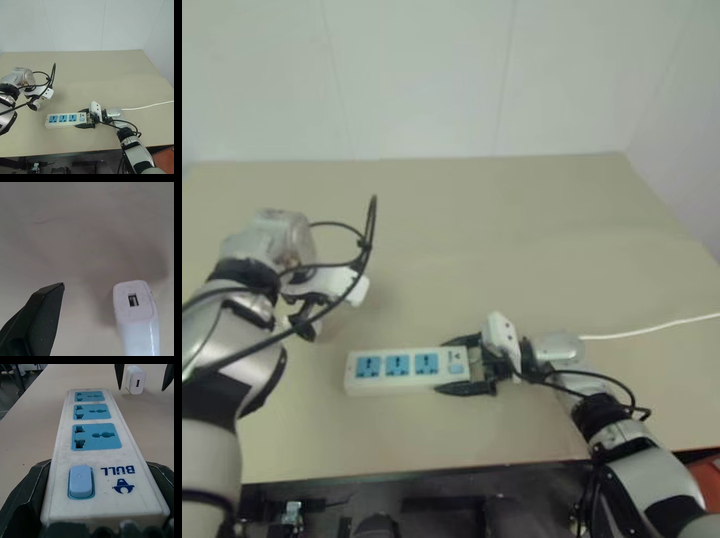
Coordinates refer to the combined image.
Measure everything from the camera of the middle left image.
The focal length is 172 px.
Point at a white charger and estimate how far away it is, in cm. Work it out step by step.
Position in the image: (136, 323)
Endpoints: (118, 331), (158, 323)
Span in the image = √((158 − 118)² + (331 − 323)²) = 41 px
Physical span ≈ 2.1 cm
Distance from the camera = focal length × physical span / span in the image = 172 × 2.1 / 41 = 8.8 cm
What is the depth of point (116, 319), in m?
0.09
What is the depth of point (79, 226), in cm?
9.4
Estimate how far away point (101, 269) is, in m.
0.11
